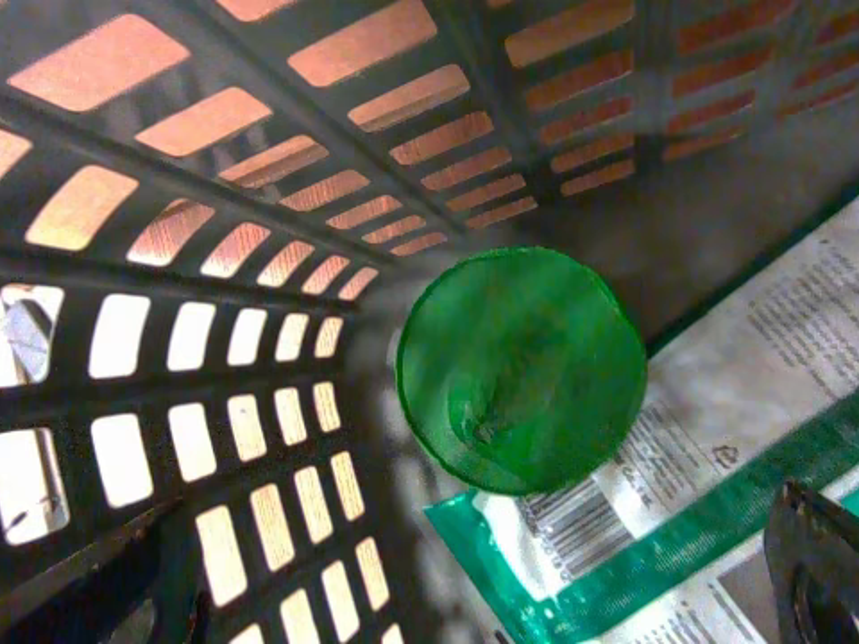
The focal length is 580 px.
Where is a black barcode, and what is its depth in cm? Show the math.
Location: (582, 533)
Endpoints: (545, 543), (607, 502)
Size in the image = √((607 - 545)² + (543 - 502)²) = 74 px
Physical size ≈ 2.8 cm
Depth = focal length · physical size / size in the image = 580 · 2.8 / 74 = 21.9 cm
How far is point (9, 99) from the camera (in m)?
0.093
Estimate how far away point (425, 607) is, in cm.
24.0
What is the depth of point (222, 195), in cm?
14.2
